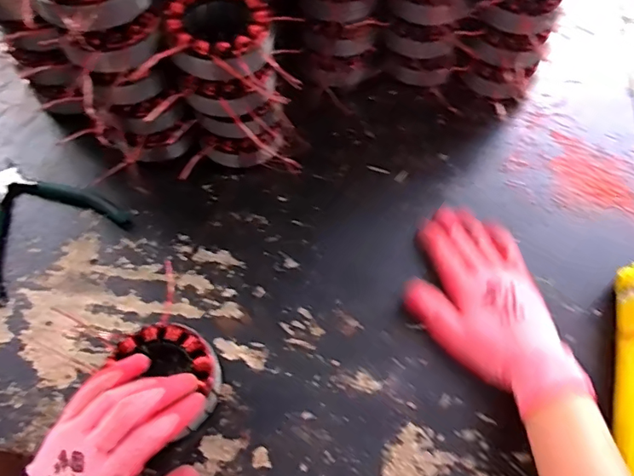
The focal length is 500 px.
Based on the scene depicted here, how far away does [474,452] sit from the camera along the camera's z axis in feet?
1.300

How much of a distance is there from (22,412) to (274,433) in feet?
0.663

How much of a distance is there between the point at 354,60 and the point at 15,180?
374 mm

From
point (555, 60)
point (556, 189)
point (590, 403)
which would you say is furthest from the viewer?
point (555, 60)

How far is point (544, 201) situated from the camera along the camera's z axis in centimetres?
51.3

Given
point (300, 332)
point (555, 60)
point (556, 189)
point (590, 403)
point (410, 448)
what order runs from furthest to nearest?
point (555, 60) > point (556, 189) > point (300, 332) > point (410, 448) > point (590, 403)

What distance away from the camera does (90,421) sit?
0.344 m

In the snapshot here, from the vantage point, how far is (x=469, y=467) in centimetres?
38.8

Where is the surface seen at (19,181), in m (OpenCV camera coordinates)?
(-0.299, -0.056, 0.502)

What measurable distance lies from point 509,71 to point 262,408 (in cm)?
40.6

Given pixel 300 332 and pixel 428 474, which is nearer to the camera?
pixel 428 474

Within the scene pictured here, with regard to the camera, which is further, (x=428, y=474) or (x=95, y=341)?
(x=95, y=341)

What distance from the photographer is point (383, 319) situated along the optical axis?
44.6 cm

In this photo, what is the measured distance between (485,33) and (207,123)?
29.9 cm

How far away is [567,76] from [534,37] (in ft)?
0.331

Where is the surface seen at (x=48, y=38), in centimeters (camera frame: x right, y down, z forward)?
(-25.1, -18.7, 47.0)

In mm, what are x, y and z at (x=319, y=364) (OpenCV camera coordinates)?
(3, 108, 426)

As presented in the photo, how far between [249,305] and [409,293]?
0.143 meters

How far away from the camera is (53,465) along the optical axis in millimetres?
345

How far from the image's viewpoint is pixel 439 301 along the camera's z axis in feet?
1.429

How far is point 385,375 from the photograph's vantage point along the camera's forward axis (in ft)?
1.395

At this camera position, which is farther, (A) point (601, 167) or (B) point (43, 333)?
(A) point (601, 167)

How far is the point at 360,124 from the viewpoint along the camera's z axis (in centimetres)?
55.7
